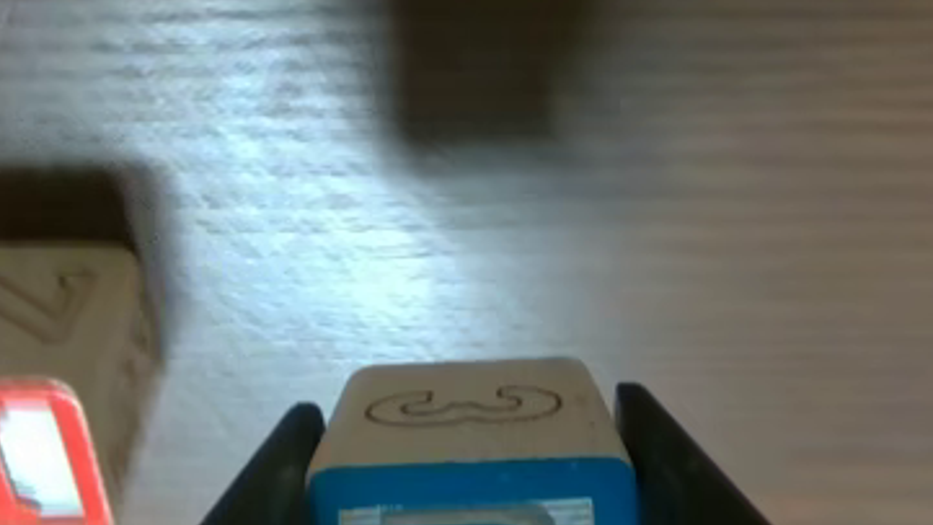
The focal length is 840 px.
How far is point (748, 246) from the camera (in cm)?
13.6
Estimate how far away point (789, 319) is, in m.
0.14
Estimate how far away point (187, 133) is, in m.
0.12
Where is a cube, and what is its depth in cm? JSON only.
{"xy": [474, 487], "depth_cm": 7.3}
